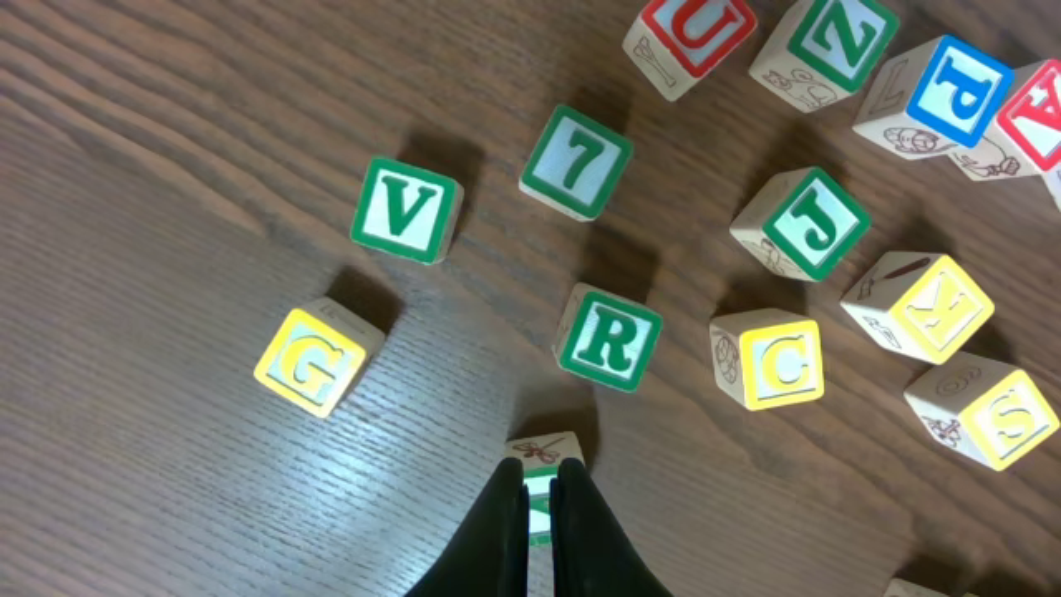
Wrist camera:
At a 2 cm opening, is the green-framed cube seen at (x=581, y=158) too wide for the gripper fingers? Write 1 for yes and 0 for no.
=> 1
Is a finger opening of 2 cm too small for the small green-faced wooden cube seen at (x=801, y=224)? Write 1 for yes and 0 for no.
=> 1
If the robot picked up the green-framed cube seen at (x=581, y=158), would it need to carry it left or right to reach the small green-faced wooden cube seen at (x=801, y=224)?
=> Right.
In the photo, is the green-framed cube seen at (x=581, y=158) right or left of the green block seen at (x=849, y=27)?
=> Left.
Vertically in the image, from the small green-faced wooden cube seen at (x=801, y=224) to the green block seen at (x=849, y=27): up or down?
=> Up.
If the robot picked up the green block seen at (x=849, y=27) and carried it over to the green-framed cube seen at (x=581, y=158), would it move up or down in the image?
=> Down.
